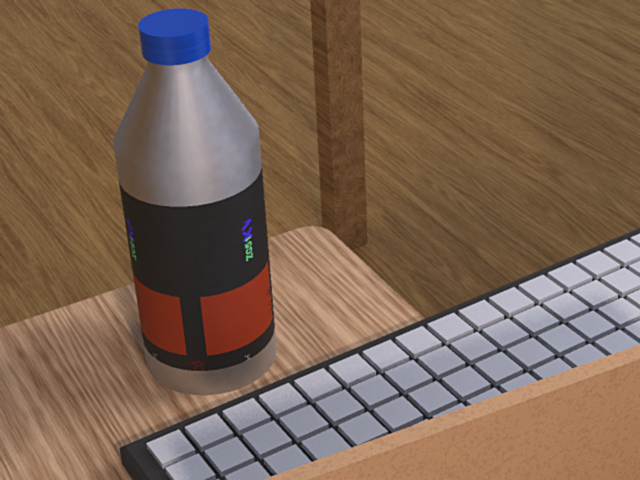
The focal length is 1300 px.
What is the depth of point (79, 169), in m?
2.423
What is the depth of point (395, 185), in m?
2.321
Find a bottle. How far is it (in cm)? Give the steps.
Position in the image: (195, 215)
Edges: (174, 9), (209, 394)
Apparent size = √((209 - 174)² + (394 - 9)²) = 387 px
Real size ≈ 18.4 cm
Depth = focal length × real size / apparent size = 1300 × 18.4 / 387 = 61.8 cm
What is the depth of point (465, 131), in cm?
247.8
